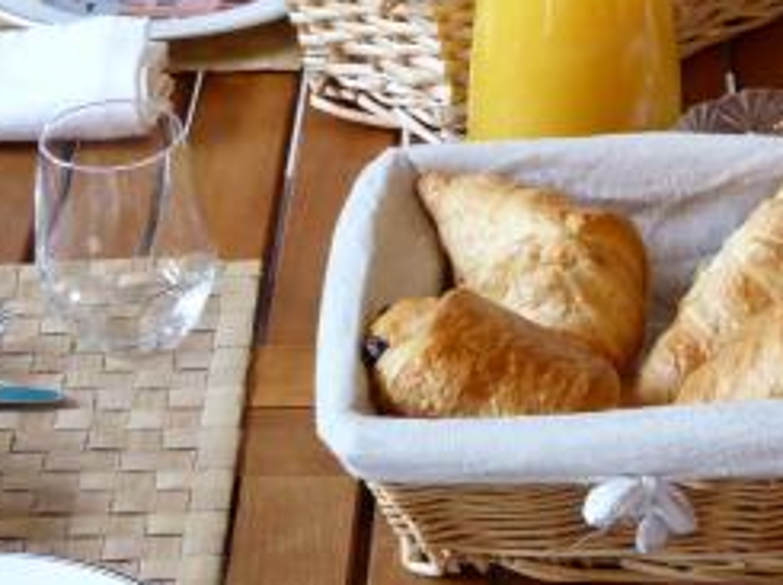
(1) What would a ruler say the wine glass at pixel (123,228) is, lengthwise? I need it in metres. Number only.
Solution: 0.11
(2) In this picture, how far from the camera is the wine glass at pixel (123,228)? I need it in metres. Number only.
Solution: 1.34
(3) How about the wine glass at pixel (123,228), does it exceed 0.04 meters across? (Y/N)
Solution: Y.
